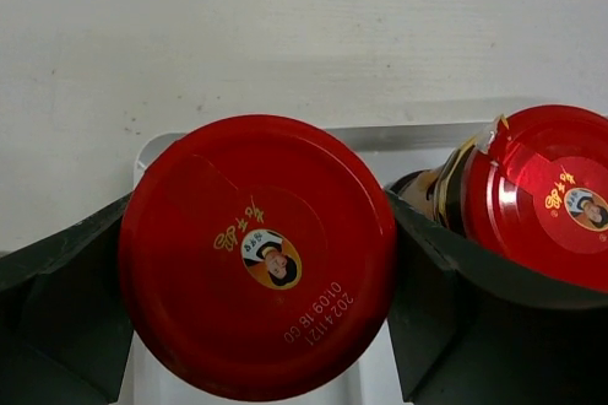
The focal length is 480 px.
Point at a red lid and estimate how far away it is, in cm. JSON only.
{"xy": [258, 248], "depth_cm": 10.8}
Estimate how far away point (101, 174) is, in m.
0.275
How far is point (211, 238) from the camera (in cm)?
10.8
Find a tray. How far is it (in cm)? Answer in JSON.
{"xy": [362, 404], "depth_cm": 24.9}
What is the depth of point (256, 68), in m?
0.297
